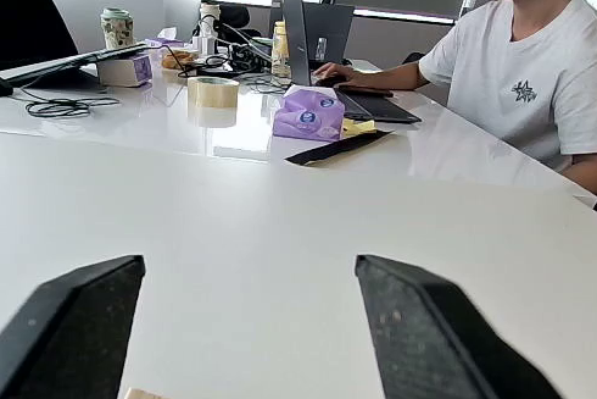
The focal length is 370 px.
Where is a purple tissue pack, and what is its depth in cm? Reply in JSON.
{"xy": [312, 111], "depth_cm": 59.8}
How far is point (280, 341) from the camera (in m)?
0.227
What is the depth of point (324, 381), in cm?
20.4
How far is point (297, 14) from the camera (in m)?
0.843
